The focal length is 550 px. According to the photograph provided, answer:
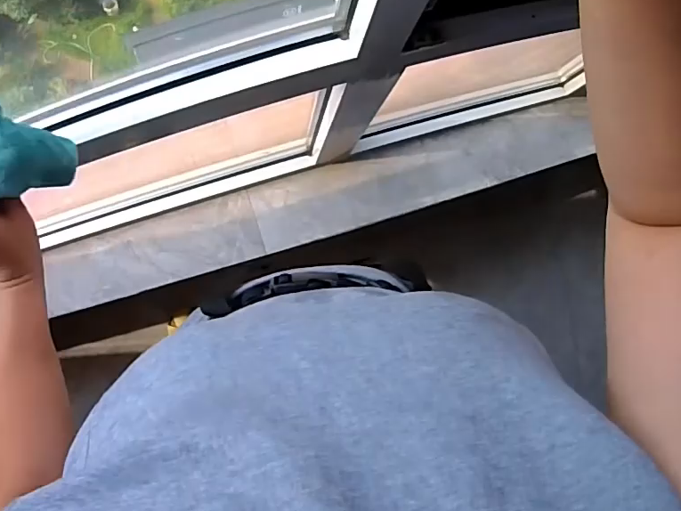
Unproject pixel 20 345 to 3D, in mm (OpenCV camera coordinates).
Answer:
(-263, 79, 397)

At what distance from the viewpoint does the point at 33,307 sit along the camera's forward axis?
410 mm

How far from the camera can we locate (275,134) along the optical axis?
1.018 meters

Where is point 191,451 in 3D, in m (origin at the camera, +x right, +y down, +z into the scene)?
(-0.059, 0.084, 0.216)

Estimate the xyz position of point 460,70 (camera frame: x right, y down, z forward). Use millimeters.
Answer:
(277, -384, 1117)

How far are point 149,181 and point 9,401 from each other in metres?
0.633

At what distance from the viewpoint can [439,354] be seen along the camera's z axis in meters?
0.256

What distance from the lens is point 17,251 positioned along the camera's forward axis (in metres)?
0.389

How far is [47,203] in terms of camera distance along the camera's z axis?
0.919m

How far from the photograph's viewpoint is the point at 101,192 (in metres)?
0.938

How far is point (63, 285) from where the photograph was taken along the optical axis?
3.180 ft

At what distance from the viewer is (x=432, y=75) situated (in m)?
1.105

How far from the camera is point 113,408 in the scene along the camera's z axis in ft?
0.841

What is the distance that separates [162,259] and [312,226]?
296mm
